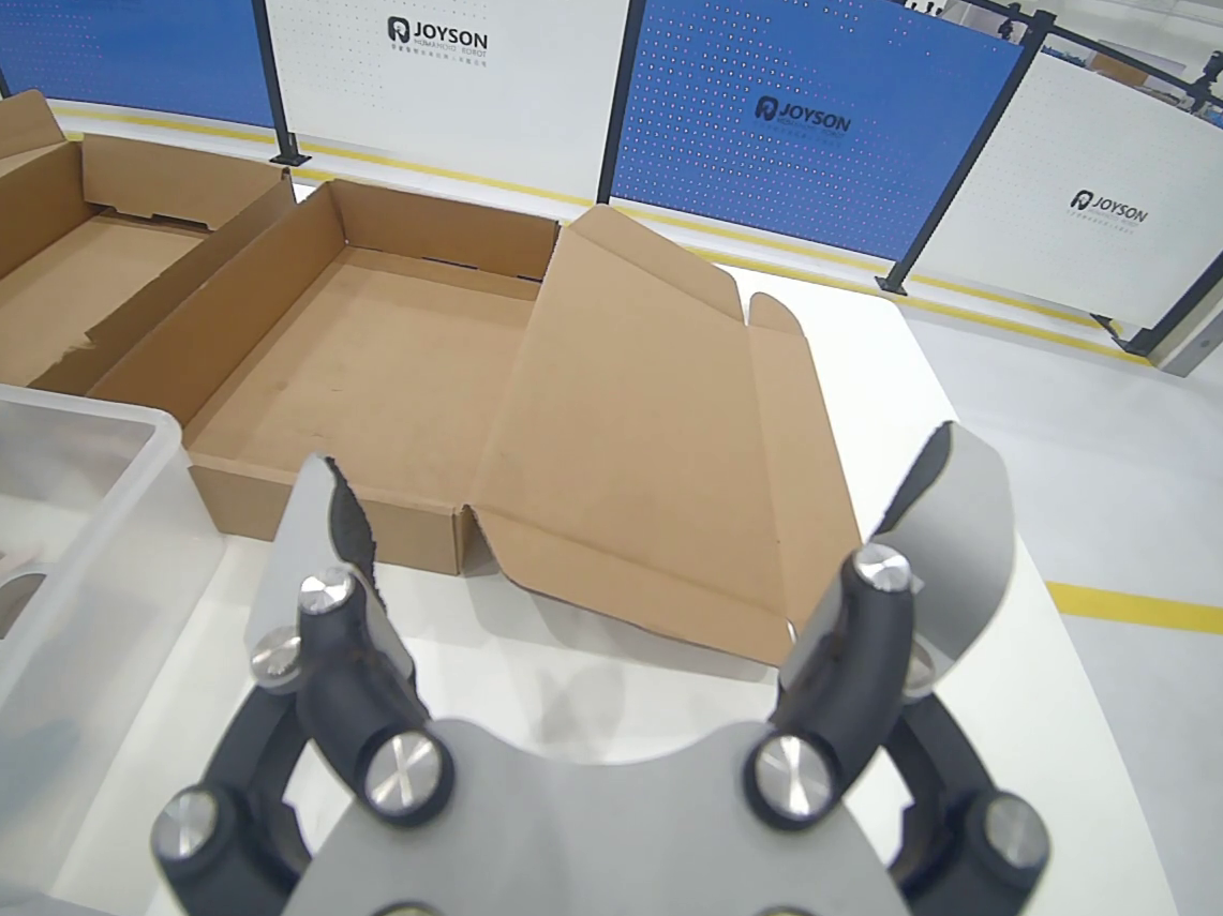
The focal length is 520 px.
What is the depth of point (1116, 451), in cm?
180.8
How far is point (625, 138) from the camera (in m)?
2.157
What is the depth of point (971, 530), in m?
0.082
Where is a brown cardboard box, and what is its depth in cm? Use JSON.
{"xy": [635, 441], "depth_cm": 33.6}
